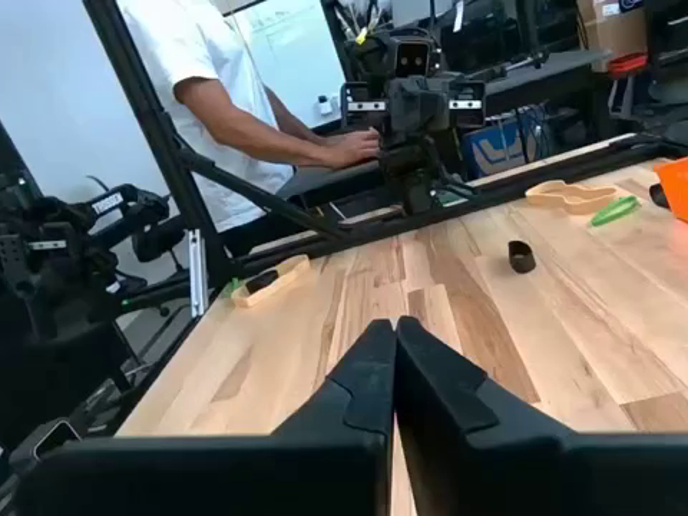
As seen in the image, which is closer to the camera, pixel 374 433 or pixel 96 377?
pixel 374 433

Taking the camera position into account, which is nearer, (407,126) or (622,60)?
(407,126)

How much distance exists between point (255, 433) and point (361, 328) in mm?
161

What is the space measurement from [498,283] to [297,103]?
303.4cm

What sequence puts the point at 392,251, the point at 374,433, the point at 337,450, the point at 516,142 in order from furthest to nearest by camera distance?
the point at 516,142
the point at 392,251
the point at 374,433
the point at 337,450

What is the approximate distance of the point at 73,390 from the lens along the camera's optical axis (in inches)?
96.50

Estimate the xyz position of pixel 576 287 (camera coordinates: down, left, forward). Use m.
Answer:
(0.028, -0.224, 0.443)

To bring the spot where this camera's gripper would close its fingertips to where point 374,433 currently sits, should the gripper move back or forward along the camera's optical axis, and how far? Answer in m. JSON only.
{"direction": "back", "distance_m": 0.051}

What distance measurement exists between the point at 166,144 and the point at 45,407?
87.04 inches

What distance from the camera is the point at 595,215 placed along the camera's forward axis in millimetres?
567

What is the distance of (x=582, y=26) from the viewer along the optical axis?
2.211m

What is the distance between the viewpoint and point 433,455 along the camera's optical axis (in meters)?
0.071

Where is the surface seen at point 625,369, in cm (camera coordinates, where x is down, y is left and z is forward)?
(7.9, -20.0, 32.5)

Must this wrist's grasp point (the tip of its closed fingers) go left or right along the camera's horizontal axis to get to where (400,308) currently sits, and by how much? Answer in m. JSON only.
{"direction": "right", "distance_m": 0.051}

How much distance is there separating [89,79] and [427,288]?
3.430 m

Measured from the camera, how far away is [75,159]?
122.60 inches

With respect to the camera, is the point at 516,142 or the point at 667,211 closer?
the point at 667,211

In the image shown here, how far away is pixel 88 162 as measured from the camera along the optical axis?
3168mm

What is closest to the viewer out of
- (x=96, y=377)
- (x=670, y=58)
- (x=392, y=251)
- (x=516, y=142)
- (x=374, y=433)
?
(x=374, y=433)

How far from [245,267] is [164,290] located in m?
0.157

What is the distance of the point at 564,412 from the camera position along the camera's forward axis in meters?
0.310

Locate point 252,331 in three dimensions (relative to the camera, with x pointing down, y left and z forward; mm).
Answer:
(93, 115, 594)

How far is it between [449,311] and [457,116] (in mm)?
256

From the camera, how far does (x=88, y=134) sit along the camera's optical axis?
10.396 ft

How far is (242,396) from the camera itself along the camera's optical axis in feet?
1.516

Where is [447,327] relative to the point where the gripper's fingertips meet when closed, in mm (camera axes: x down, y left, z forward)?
(49, -89, 345)

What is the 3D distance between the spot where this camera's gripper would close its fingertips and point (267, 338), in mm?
473
